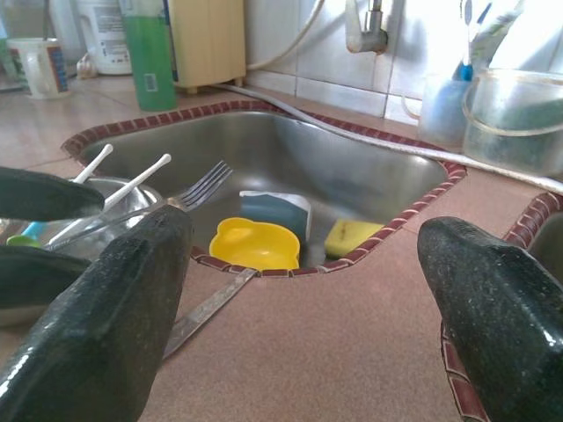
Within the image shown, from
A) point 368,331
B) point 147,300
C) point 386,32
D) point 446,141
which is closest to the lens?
point 147,300

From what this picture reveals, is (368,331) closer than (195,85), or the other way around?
(368,331)

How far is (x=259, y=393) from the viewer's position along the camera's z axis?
0.156m

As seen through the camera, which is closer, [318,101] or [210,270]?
[210,270]

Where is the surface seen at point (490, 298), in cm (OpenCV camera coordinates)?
(4.0, 1.8, 6.7)

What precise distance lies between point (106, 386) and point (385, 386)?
0.453ft

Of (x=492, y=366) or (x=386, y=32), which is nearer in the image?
(x=492, y=366)

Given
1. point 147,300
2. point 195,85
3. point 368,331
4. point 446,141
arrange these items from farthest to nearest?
point 195,85 > point 446,141 > point 368,331 > point 147,300

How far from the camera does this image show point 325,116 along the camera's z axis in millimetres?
553

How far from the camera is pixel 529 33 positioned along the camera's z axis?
39.4cm

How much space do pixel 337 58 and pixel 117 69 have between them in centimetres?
51.4

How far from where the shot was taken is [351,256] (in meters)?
0.246

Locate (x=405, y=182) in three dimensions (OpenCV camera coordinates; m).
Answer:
(0.162, -0.031, 0.455)

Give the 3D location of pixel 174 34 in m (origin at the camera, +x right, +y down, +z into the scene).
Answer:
(-0.169, -0.275, 0.567)

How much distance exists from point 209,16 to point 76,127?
0.962 feet

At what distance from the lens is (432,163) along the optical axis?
16.42 inches

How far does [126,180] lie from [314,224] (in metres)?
0.331

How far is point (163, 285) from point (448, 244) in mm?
66

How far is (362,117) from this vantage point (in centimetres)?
54.7

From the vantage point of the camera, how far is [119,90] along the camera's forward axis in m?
0.683

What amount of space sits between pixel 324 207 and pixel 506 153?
0.906 feet

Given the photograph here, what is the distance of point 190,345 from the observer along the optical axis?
0.578ft

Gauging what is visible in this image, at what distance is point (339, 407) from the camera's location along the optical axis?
0.493 feet
